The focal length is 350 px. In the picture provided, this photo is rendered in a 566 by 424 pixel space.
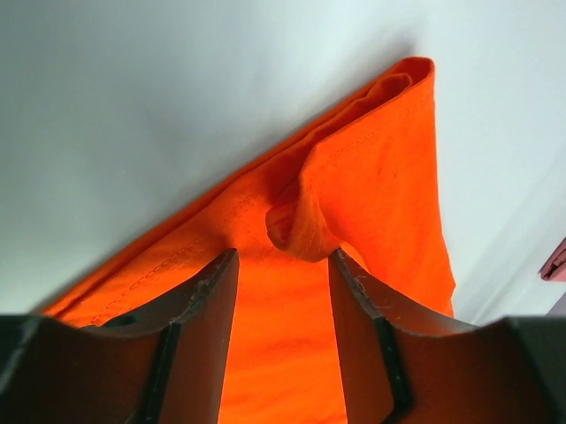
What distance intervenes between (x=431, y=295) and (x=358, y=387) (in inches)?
8.38

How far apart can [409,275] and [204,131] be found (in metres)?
0.184

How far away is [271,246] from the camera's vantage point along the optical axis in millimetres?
166

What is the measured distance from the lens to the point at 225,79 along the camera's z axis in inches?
4.74

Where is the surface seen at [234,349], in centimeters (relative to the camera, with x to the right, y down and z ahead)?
(-2.9, 7.6, 18.9)

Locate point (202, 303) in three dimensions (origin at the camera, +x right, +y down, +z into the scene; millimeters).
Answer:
(-21, 23, 87)

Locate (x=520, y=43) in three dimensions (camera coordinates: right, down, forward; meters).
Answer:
(0.134, -0.097, 0.194)

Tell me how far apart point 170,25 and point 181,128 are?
0.107 ft

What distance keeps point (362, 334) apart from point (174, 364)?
4.6 centimetres

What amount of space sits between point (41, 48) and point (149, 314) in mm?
77

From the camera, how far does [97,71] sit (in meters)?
0.100

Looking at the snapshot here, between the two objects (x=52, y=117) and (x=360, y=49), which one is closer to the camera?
(x=52, y=117)

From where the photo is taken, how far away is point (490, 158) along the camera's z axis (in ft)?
0.792

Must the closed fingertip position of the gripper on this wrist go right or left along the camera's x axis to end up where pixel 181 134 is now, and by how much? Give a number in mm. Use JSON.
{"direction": "left", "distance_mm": 35}

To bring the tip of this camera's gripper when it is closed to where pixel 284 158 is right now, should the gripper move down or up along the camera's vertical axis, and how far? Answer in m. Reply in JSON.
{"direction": "up", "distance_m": 0.041}

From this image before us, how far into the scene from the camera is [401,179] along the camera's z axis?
7.49 inches

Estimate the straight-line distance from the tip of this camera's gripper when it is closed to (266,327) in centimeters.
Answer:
6.7

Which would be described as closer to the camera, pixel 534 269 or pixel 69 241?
pixel 69 241

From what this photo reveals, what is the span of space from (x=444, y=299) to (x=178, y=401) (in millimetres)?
277

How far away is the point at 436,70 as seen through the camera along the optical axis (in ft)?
0.564

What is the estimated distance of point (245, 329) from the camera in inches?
7.35

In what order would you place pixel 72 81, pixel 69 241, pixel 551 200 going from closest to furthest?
pixel 72 81, pixel 69 241, pixel 551 200

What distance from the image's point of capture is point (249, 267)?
16.5 centimetres

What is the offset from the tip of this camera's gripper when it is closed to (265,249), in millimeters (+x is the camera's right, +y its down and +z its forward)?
(-8, 0, 16)

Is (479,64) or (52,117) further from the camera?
(479,64)

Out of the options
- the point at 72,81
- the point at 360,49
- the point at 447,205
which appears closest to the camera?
the point at 72,81

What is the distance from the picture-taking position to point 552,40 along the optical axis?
0.207 metres
